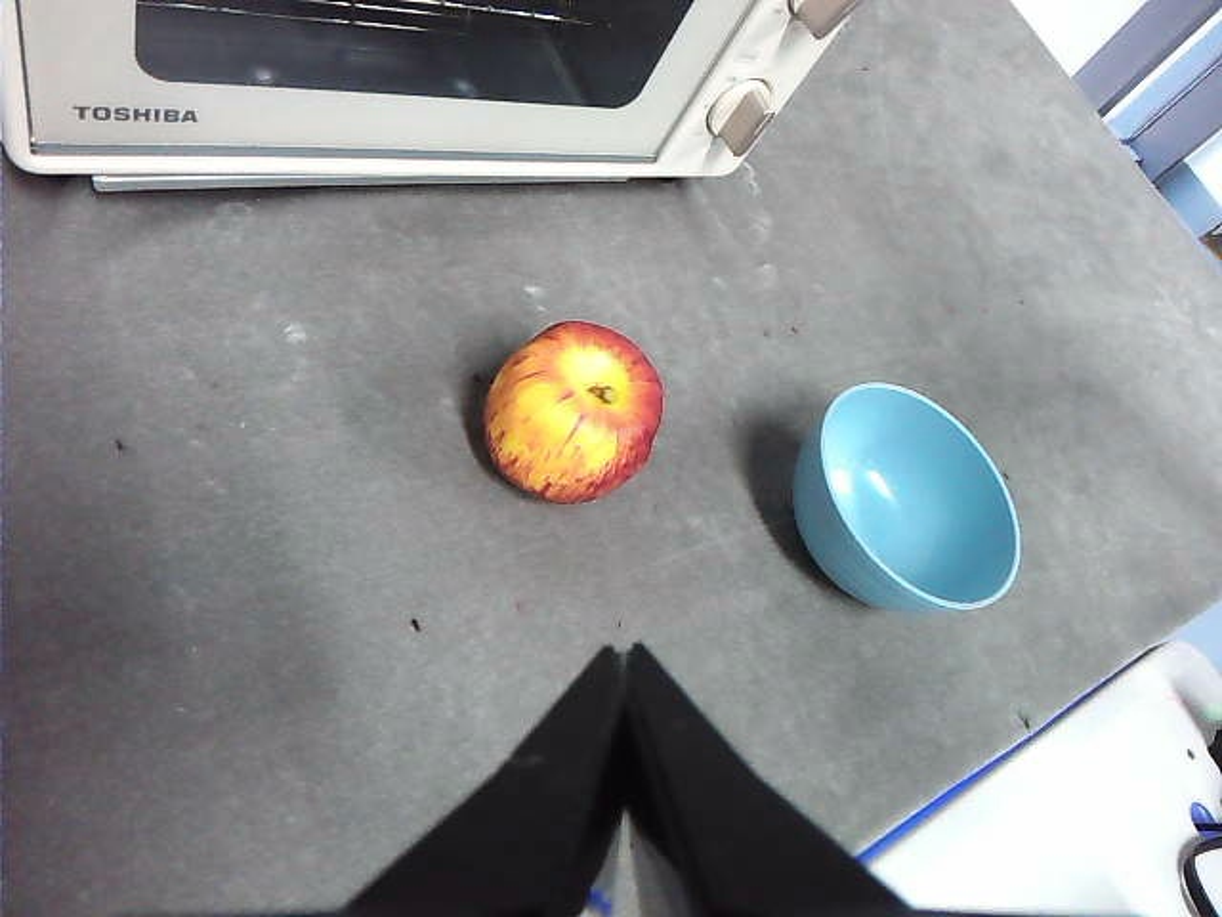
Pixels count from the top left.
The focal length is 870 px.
Which has more distance from the camera: the bowl or the apple? Return JSON. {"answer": "bowl"}
Edge to edge, how wide is the apple? Give it in centimetres. Return JSON. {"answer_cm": 7.9}
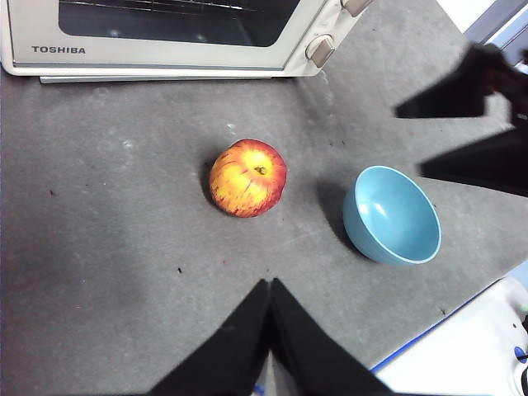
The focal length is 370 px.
Which has more distance from the camera: the bowl or the apple? Return JSON. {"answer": "bowl"}
